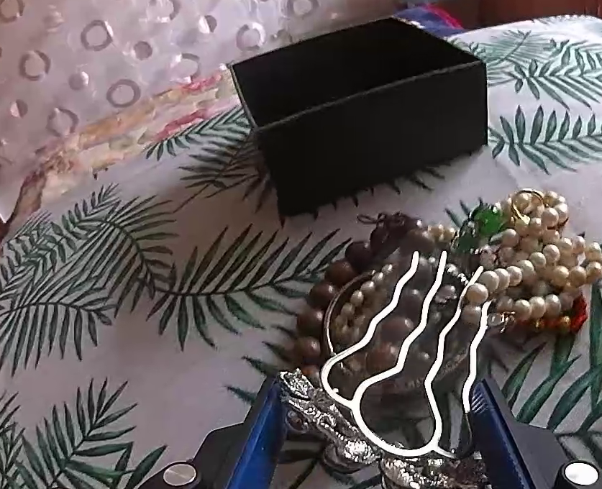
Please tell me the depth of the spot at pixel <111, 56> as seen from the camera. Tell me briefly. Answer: 178.8 cm, roughly.
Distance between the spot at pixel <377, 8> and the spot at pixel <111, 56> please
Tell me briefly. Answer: Best guess: 131.6 cm.
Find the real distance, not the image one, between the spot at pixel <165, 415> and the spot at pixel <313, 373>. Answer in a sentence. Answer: It's about 7.3 cm.
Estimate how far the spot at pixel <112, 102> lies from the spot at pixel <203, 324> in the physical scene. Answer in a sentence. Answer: That's roughly 204.6 cm.
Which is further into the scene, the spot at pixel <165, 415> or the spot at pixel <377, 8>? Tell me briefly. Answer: Farther: the spot at pixel <377, 8>
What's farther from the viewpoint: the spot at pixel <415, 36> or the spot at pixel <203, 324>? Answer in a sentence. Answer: The spot at pixel <415, 36> is more distant.
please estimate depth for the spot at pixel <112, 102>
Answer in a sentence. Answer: It's roughly 191.2 cm from the lens.
